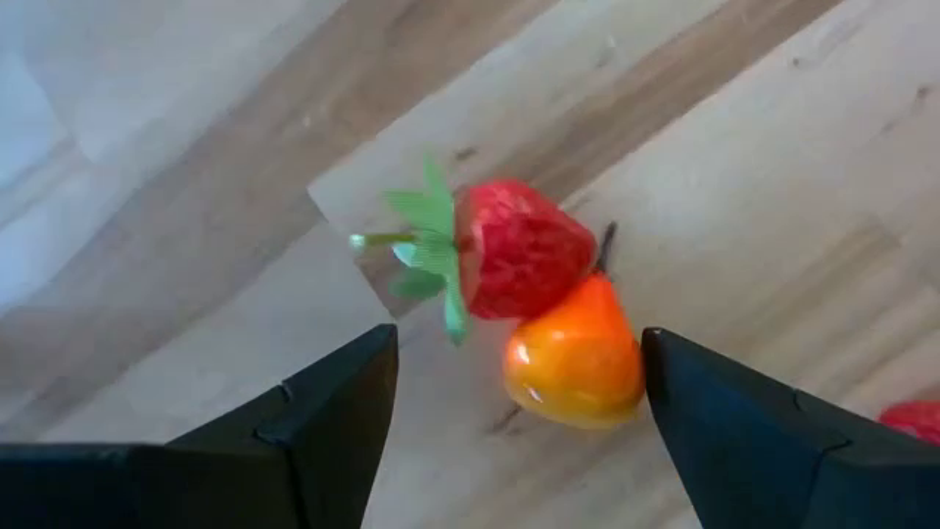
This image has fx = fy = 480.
[INFO] the orange fruit at <573, 362> grasp width (cm): 2.6
[INFO] the red strawberry at <526, 244> width across (cm): 3.0
[INFO] estimated depth of the red strawberry at <526, 244> (cm): 9.6
